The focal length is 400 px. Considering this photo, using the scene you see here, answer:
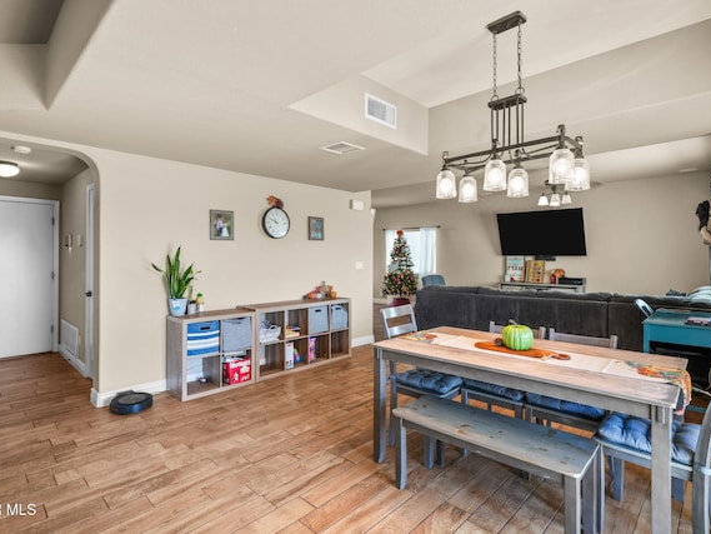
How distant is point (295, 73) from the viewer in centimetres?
207

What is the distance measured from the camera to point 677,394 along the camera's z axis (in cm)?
164

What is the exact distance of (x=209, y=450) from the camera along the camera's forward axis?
2.66m

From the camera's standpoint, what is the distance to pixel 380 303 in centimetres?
1011

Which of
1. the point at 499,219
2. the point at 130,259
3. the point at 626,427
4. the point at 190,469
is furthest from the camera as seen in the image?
the point at 499,219

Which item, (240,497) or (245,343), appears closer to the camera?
(240,497)

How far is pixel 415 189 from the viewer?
7106 millimetres

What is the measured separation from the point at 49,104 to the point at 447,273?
24.4 feet

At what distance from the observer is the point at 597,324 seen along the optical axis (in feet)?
14.0

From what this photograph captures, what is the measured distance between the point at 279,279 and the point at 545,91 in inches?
129

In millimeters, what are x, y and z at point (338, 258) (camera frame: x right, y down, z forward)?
(-241, -119, 5454)

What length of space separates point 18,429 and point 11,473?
29.4 inches

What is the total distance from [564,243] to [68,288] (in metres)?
7.48

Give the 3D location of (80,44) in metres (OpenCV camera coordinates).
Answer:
(-1.25, -1.01, 1.82)

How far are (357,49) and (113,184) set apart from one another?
2.68 metres

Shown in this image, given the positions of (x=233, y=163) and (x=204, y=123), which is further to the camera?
(x=233, y=163)

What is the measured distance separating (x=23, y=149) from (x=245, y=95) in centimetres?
241

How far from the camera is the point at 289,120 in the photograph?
2.74 m

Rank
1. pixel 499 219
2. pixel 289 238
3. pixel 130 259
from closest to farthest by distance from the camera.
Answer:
pixel 130 259 → pixel 289 238 → pixel 499 219

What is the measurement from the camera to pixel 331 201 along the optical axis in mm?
5362

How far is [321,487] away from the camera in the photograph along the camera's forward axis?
2255 mm

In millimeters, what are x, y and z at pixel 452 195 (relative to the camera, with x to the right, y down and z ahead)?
(547, -401, 2282)
